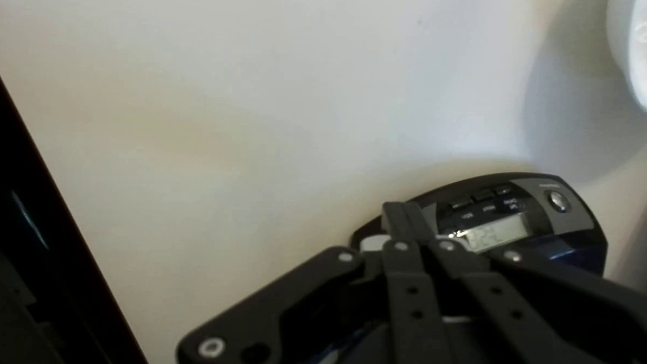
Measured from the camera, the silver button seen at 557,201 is 21.4 centimetres away.
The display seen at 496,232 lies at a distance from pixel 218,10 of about 16.4 centimetres.
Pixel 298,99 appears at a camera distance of 17.4 centimetres.
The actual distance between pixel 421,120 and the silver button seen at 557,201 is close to 8.9 centimetres.
